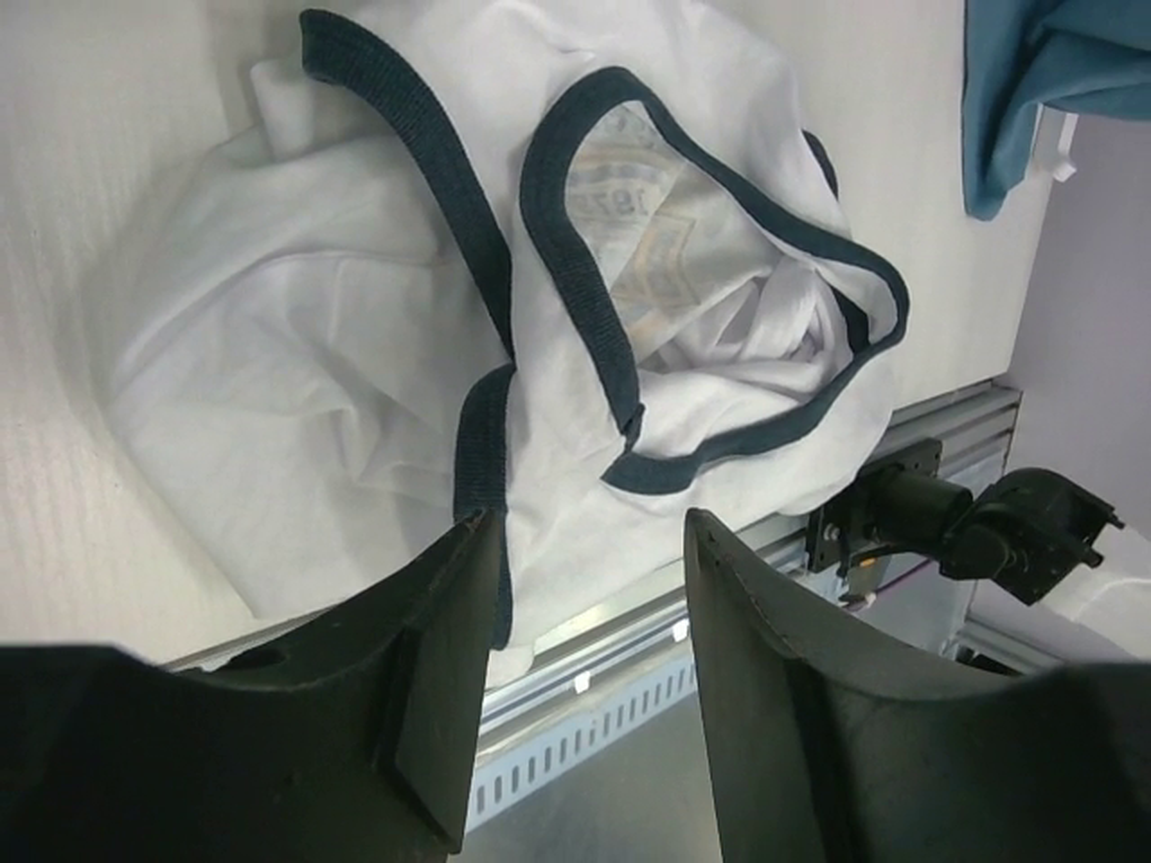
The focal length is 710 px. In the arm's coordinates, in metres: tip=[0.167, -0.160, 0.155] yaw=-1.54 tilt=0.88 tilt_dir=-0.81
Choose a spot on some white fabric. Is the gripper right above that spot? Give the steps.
White fabric: at (310, 346)
Going straight down, the gripper lands at: (373, 416)
Gap right in the picture ~ -0.015 m
Gap up in the picture ~ 0.024 m
Picture right, in the arm's axes = (cos(yaw), sin(yaw)) = (cos(-1.54), sin(-1.54)) = (0.031, -1.000)
Picture up, in the arm's axes = (-sin(yaw), cos(yaw)) = (1.000, 0.031)
Move = gap right * picture right + gap up * picture up = -0.015 * (0.031, -1.000) + 0.024 * (1.000, 0.031) = (0.024, 0.016) m
Target = tip + move = (0.167, -0.160) + (0.024, 0.016) = (0.191, -0.144) m
Length of the move = sqrt(0.024**2 + 0.016**2) = 0.029 m
Lined up (within 0.02 m)? 0.029 >= 0.02, so no
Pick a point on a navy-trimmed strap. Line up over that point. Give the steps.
Navy-trimmed strap: at (644, 475)
Going straight down, the gripper lands at: (373, 416)
Gap right in the picture ~ 0.103 m
Gap up in the picture ~ -0.042 m
Picture right, in the arm's axes = (cos(yaw), sin(yaw)) = (cos(-1.54), sin(-1.54)) = (0.031, -1.000)
Picture up, in the arm's axes = (-sin(yaw), cos(yaw)) = (1.000, 0.031)
Move = gap right * picture right + gap up * picture up = 0.103 * (0.031, -1.000) + (-0.042) * (1.000, 0.031) = (-0.039, -0.104) m
Target = tip + move = (0.167, -0.160) + (-0.039, -0.104) = (0.128, -0.264) m
Length of the move = sqrt((-0.039)**2 + (-0.104)**2) = 0.111 m
Lined up before the move (within 0.02 m)? 0.111 >= 0.02, so no
